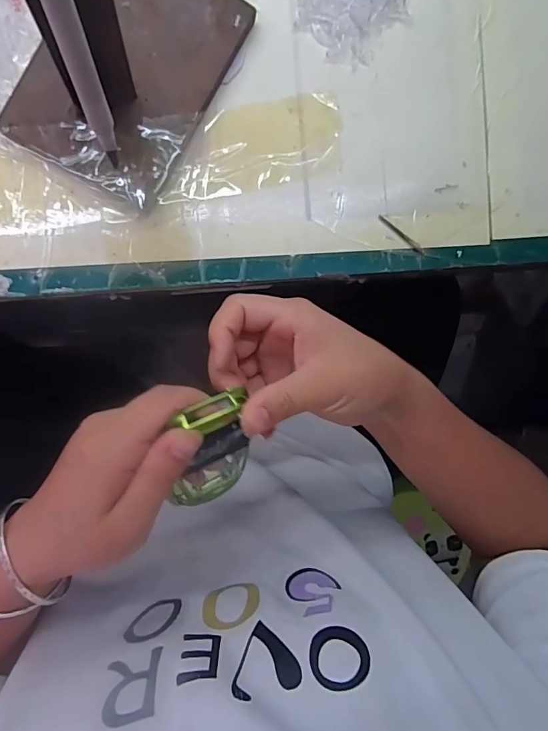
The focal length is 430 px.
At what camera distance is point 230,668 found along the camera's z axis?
0.22 meters

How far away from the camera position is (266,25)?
29.5 centimetres

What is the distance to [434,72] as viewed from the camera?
1.025 ft

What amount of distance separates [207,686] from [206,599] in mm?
62

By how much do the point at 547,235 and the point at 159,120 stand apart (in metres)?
0.28

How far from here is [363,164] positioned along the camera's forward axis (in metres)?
0.31

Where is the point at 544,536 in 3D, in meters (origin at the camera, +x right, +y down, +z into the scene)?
(0.183, 0.116, 0.293)

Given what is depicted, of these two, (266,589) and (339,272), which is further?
(339,272)

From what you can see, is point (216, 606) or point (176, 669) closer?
point (176, 669)

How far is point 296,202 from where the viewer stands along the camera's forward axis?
11.84 inches

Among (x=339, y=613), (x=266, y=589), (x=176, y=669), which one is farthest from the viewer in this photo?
(x=266, y=589)

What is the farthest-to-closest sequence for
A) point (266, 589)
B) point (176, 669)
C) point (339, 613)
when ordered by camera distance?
point (266, 589)
point (339, 613)
point (176, 669)

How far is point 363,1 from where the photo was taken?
0.978 feet

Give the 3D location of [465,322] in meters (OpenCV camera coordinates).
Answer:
(0.494, -0.110, 1.136)

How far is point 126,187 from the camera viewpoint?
27.3cm

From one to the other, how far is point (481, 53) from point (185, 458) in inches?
13.65

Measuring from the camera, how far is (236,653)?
0.23m

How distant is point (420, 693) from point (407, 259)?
262 millimetres

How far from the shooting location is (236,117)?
29.3cm

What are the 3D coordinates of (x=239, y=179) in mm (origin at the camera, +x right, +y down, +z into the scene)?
(-24, -125, 295)

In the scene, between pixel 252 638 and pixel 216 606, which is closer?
pixel 252 638

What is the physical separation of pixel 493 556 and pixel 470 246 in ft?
0.73
